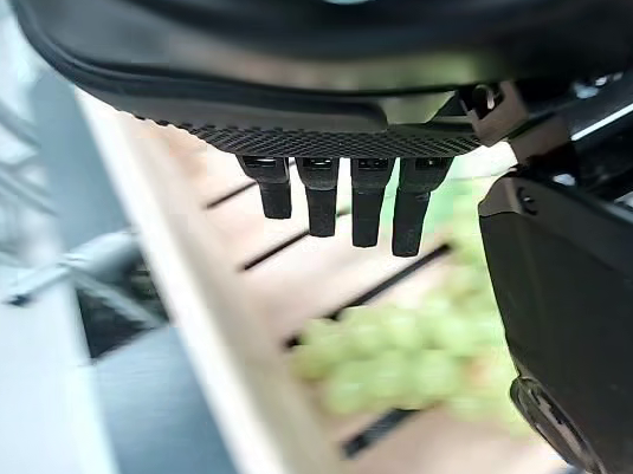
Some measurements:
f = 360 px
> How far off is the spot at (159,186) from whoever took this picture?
around 18.8cm
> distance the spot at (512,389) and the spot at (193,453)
around 17.8cm
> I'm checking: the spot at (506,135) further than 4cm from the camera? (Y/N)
Y
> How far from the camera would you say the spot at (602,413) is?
around 6.5cm
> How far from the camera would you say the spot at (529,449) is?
around 15.8cm
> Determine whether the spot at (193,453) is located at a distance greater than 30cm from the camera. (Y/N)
N
